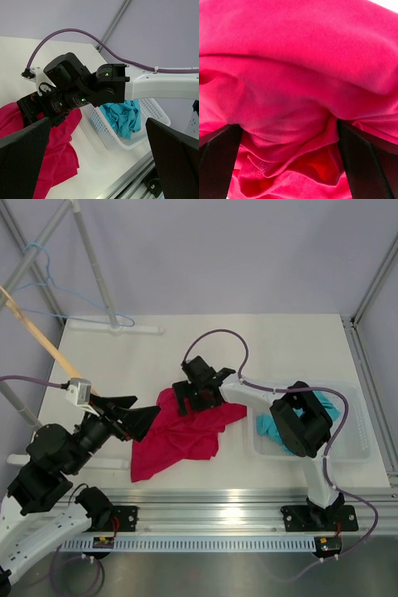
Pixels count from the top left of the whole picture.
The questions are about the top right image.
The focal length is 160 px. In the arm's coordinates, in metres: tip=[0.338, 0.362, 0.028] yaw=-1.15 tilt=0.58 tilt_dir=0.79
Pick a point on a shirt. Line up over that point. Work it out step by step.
Shirt: pixel (287, 82)
Where the gripper would land: (287, 122)
Offset right in the image ≈ 0.011 m
Offset up in the image ≈ 0.047 m
Image right, in the arm's axes = (cos(yaw), sin(yaw)) = (cos(-1.15), sin(-1.15)) = (0.408, -0.913)
Image up, in the arm's axes = (-sin(yaw), cos(yaw)) = (0.913, 0.408)
Move = offset right × image right + offset up × image up = 0.011 × (0.408, -0.913) + 0.047 × (0.913, 0.408) = (0.047, 0.009) m
Goal = tip + move = (0.338, 0.362) + (0.047, 0.009) = (0.385, 0.371) m
Length of the move = √(0.047² + 0.009²) = 0.048 m
Lined up to begin with (within 0.02 m)? 0.048 ≥ 0.02, so no
